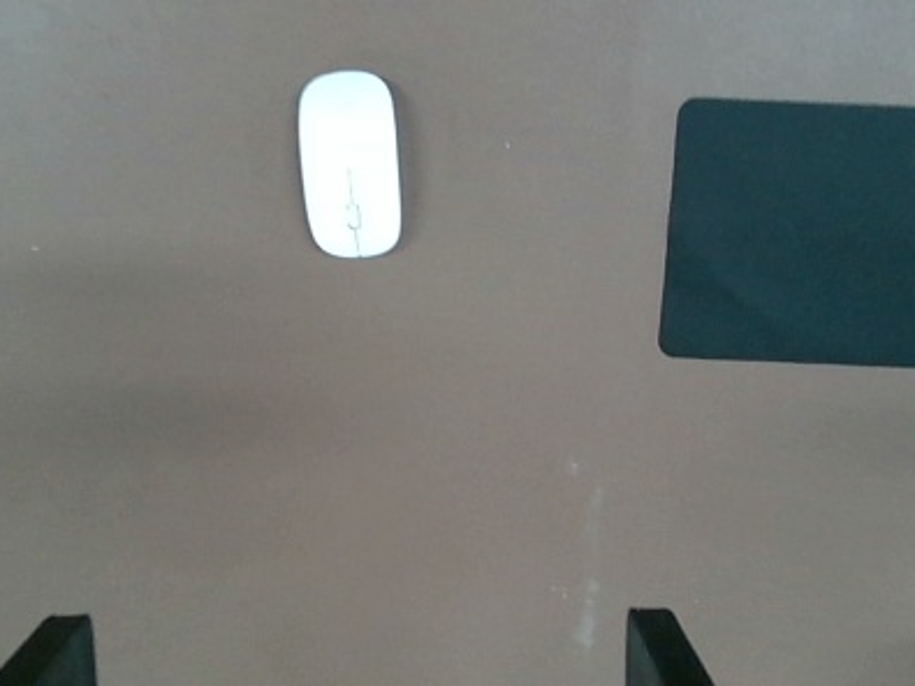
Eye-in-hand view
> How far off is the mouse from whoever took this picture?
542mm
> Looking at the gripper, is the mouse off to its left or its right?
left
